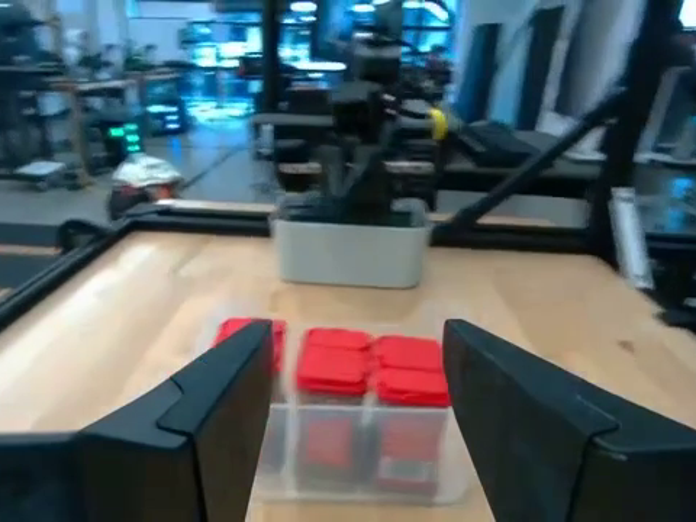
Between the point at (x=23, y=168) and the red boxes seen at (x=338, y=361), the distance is four hundred sixty-nine centimetres.
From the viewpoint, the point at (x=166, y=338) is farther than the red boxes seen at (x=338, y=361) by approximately sixteen centimetres.
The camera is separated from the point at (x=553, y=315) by fifty-six centimetres.
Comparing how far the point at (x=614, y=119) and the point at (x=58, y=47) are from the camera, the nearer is the point at (x=614, y=119).
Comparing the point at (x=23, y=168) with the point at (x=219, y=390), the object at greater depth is the point at (x=23, y=168).
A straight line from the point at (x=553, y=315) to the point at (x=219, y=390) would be fifty-five centimetres long.
